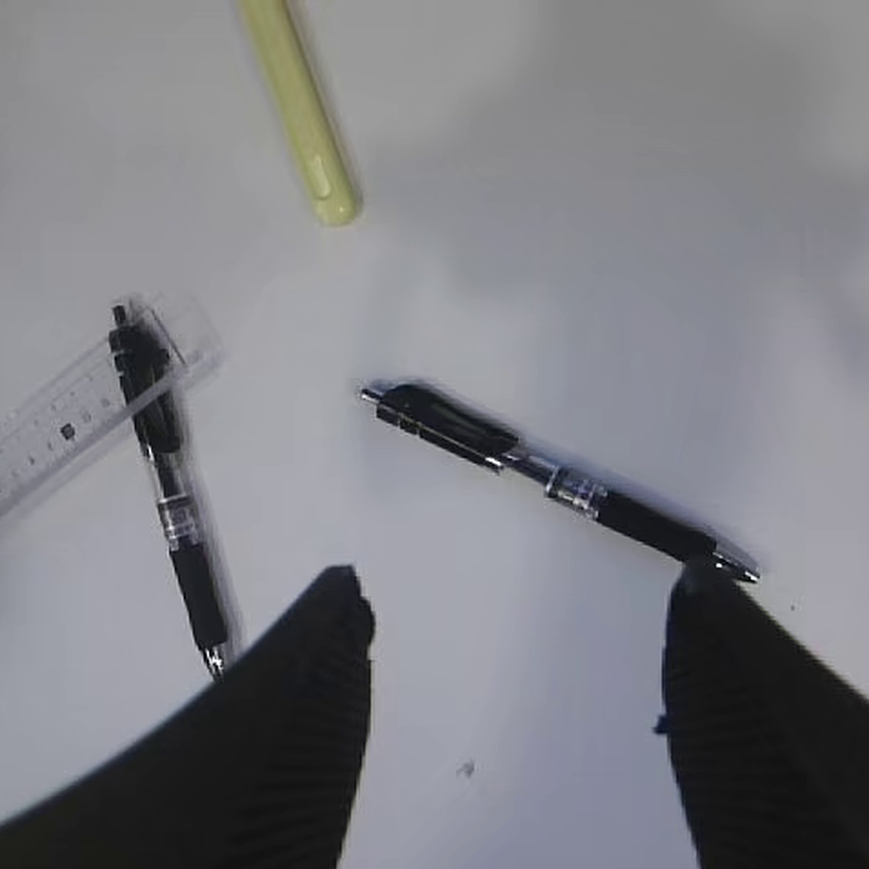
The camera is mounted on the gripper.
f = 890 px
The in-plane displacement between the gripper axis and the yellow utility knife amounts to 5.9 cm left and 1.3 cm up.
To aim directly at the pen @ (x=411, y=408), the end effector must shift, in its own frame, down.
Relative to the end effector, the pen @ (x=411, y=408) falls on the left.
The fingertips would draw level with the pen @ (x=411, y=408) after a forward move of 18.2 cm.
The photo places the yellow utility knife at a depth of 31.4 cm.
